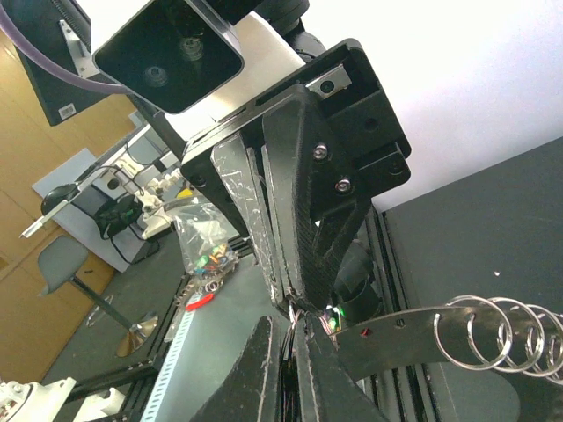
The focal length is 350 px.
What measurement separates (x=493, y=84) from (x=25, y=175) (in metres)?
3.83

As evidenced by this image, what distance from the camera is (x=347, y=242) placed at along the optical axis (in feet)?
0.47

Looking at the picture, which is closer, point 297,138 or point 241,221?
point 297,138

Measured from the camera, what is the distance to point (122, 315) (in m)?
2.86

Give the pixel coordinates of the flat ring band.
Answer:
[396,330]

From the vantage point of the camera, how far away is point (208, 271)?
2.946 ft

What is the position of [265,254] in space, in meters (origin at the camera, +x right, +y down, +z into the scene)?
(-0.004, 0.014, 0.116)

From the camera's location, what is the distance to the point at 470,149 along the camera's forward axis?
2.288 feet

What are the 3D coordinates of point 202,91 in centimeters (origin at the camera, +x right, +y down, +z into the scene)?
(-3.0, -4.8, 13.6)

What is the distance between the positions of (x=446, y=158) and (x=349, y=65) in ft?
2.15

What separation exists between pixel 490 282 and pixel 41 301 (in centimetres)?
359.3

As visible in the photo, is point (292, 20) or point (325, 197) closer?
point (325, 197)

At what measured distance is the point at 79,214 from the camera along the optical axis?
3.44 meters

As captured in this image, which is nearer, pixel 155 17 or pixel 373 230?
pixel 155 17

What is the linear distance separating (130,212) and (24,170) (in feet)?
3.35

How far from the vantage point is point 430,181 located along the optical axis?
0.75m

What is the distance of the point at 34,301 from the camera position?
299.9 centimetres

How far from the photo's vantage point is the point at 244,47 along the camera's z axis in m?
0.14
